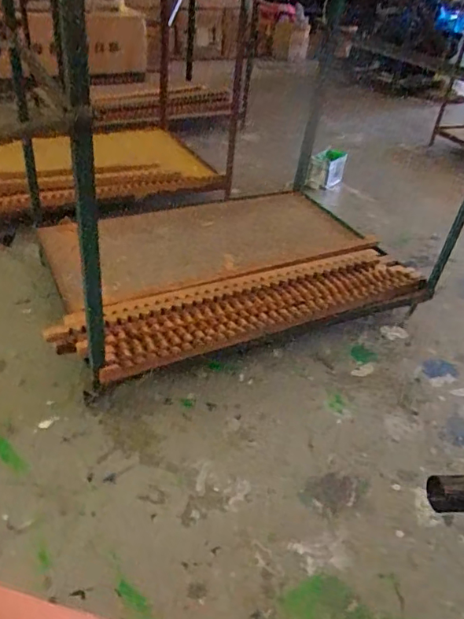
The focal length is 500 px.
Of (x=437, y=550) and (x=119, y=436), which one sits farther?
(x=119, y=436)

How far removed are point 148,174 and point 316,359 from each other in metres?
0.894

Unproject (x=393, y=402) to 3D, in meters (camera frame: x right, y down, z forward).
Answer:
(0.373, 0.215, 1.158)

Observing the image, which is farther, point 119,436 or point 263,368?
point 263,368

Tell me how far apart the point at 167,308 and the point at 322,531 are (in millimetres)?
564

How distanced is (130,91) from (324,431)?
5.884 feet

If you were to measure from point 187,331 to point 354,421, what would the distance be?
420 millimetres

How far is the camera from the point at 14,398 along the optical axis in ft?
3.494

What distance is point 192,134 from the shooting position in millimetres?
2334

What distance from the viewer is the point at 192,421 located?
1.075 metres

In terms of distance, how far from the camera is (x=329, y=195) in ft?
6.571

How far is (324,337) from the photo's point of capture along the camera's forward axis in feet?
4.294

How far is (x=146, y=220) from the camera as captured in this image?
1.459 metres

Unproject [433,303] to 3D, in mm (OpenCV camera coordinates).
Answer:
(592, -18, 1477)

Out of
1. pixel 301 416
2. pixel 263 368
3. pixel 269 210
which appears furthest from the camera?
pixel 269 210

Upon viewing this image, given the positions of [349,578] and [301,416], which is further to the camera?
[301,416]

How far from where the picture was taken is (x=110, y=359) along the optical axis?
101.4 centimetres

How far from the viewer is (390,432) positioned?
108.4 cm

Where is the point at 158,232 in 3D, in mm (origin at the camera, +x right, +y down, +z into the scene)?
(-216, -225, 1444)

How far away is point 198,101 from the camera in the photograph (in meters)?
2.325

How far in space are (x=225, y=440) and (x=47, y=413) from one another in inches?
15.18

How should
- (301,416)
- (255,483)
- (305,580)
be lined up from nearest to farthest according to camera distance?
(305,580)
(255,483)
(301,416)

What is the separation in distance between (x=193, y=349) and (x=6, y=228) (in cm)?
80.2
